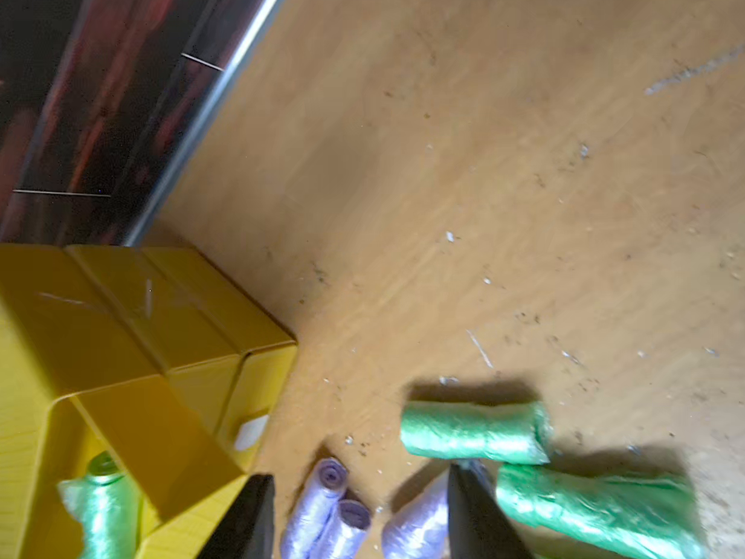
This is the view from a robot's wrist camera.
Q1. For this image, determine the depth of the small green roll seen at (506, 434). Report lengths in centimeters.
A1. 28.0

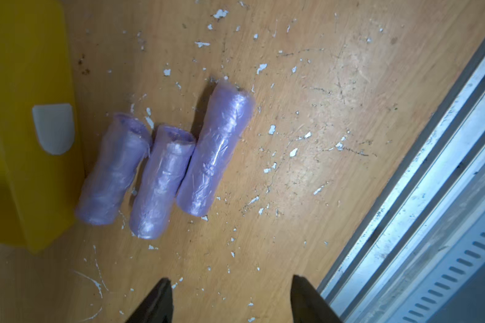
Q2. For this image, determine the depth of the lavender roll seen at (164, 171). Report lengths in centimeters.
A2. 17.4

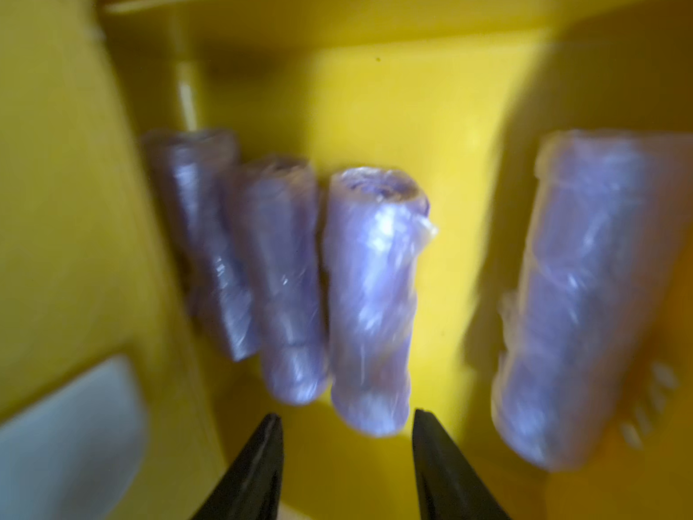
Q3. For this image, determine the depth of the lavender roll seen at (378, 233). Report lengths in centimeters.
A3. 8.5

